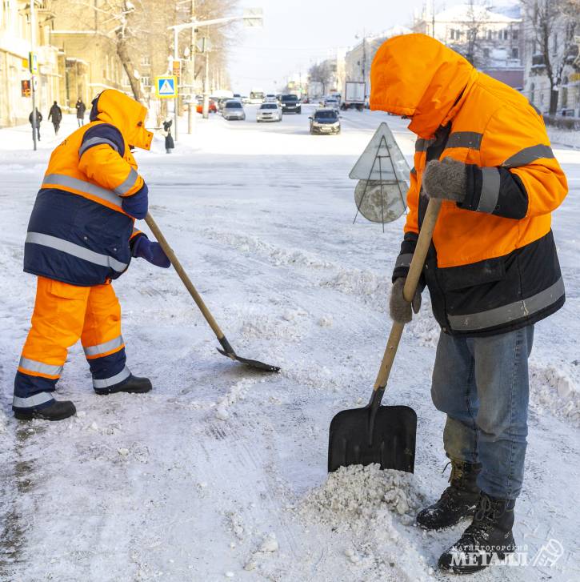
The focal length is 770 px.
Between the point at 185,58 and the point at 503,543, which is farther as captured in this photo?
the point at 185,58

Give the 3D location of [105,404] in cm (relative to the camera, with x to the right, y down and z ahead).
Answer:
(-100, 62, 418)

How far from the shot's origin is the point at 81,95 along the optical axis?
54.3m

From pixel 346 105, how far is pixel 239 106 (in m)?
18.0

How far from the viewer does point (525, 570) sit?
8.77 feet

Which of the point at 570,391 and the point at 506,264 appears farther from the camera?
the point at 570,391

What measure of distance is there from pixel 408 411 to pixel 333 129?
31218mm

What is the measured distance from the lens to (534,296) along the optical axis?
2.52 metres

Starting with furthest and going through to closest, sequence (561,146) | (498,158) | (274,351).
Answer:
(561,146) > (274,351) > (498,158)

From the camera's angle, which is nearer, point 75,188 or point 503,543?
point 503,543

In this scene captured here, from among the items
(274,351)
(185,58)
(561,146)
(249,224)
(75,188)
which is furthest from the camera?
(185,58)

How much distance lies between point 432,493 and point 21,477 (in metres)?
1.76

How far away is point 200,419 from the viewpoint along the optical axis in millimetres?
3980

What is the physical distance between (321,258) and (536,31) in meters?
45.7

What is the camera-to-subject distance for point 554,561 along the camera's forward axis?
271cm

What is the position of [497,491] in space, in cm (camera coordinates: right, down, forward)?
(71, 68, 264)

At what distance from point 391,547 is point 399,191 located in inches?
268

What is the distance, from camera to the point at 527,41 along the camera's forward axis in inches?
2114

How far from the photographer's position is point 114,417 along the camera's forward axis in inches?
158

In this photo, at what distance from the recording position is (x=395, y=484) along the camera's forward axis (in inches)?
120

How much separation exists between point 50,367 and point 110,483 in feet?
2.96

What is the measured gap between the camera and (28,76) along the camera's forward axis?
39.5 metres

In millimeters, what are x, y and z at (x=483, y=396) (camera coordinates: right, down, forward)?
(653, 356, 2600)
